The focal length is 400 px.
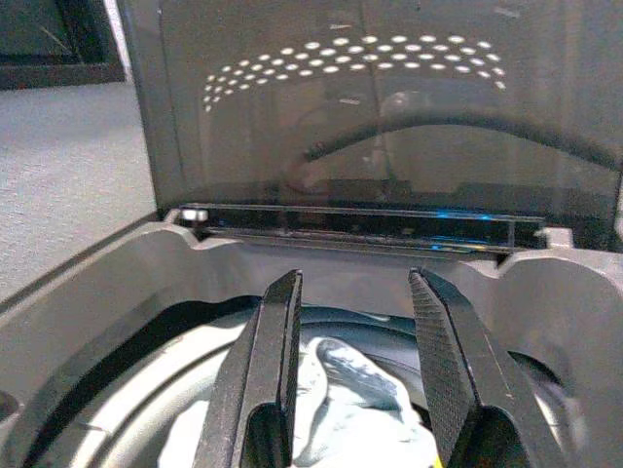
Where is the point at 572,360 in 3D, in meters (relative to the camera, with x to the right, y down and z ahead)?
(0.174, 0.089, 0.260)

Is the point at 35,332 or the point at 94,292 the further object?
the point at 94,292

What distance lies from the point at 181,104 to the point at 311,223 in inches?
7.07

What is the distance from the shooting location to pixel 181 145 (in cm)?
41.4

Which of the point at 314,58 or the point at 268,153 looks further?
the point at 268,153

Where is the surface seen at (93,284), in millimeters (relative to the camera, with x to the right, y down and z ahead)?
(-202, 54, 362)

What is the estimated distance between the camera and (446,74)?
29.8 cm

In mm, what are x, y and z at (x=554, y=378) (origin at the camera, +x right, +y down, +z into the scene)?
(205, 129, 330)

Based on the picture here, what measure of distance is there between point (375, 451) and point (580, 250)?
0.867 ft

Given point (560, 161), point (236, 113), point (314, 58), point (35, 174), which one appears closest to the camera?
point (560, 161)

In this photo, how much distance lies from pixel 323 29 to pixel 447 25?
0.316 ft

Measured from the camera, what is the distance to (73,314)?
342mm

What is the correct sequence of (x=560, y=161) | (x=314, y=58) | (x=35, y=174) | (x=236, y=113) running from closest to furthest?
(x=560, y=161)
(x=314, y=58)
(x=236, y=113)
(x=35, y=174)

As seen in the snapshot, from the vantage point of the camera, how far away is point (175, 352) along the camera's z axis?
43.0cm

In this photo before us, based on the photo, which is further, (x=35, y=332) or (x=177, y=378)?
(x=177, y=378)

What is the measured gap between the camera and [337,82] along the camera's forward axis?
1.093 feet

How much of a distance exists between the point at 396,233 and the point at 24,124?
0.444 m

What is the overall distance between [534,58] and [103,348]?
0.427m

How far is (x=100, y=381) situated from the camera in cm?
37.0

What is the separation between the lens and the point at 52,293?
12.93 inches

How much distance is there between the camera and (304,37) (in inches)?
12.90

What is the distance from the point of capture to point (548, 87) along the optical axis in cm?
27.2

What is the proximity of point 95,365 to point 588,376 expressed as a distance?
39.2 centimetres
